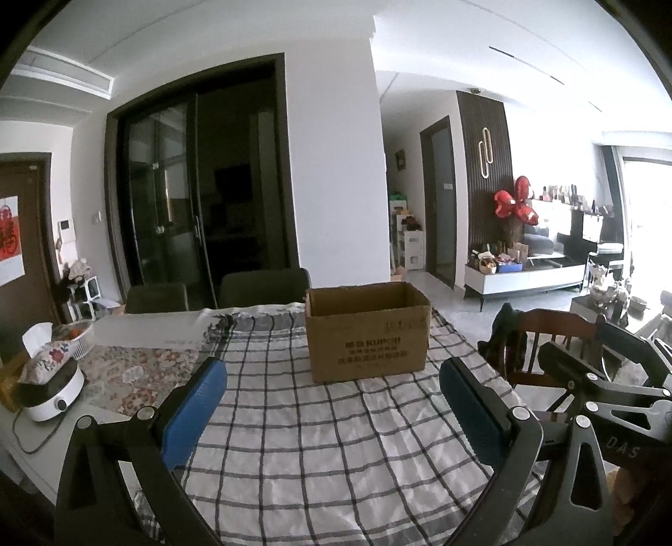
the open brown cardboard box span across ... 9.0 in
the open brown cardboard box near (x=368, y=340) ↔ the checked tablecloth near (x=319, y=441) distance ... 7.9 in
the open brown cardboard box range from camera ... 18.2 in
